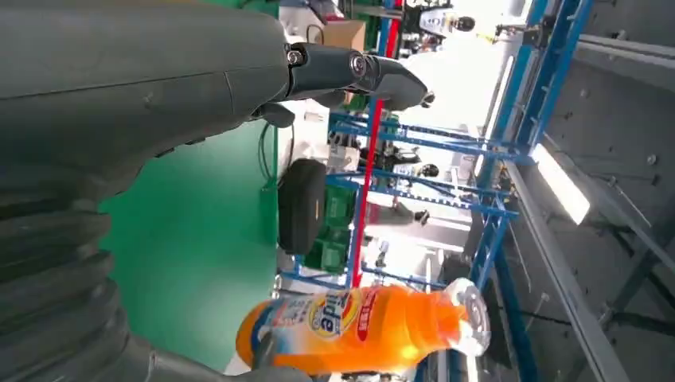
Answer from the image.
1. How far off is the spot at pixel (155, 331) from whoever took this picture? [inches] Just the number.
21.6
